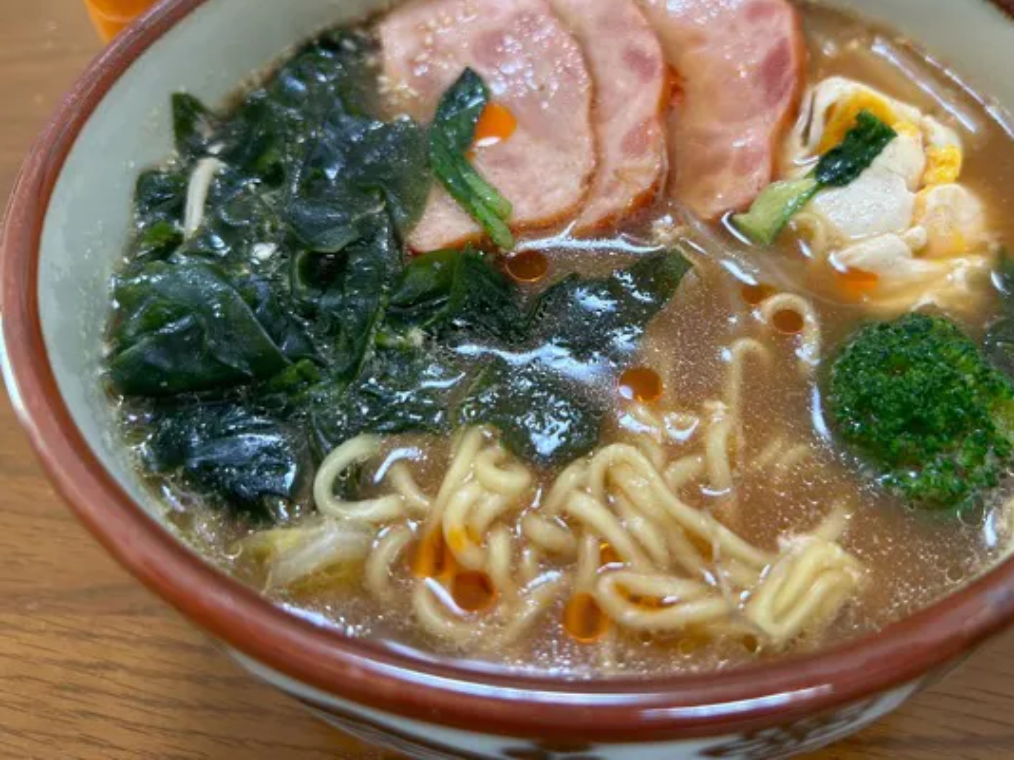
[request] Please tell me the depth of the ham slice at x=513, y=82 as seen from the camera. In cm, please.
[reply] It's 30.4 centimeters away.
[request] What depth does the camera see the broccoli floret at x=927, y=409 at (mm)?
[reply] Depth: 251 millimeters.
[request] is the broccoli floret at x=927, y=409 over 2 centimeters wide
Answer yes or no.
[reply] Yes.
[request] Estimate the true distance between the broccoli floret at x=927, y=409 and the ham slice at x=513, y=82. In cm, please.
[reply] They're about 10.2 centimeters apart.
